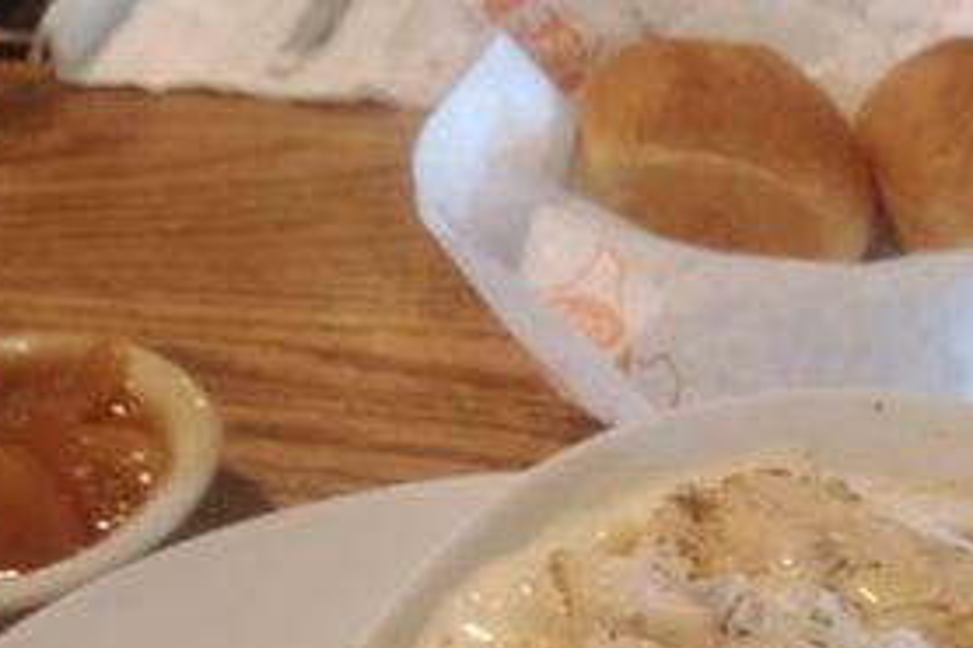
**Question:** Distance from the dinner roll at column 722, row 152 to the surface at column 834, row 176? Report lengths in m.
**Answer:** 0.028 m.

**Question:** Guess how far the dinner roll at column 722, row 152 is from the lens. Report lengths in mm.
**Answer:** 673 mm.

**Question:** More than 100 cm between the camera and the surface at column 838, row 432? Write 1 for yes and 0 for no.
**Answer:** 0

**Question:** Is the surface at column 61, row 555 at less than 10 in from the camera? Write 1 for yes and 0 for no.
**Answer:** 0

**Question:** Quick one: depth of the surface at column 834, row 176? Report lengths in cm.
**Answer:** 67.9 cm.

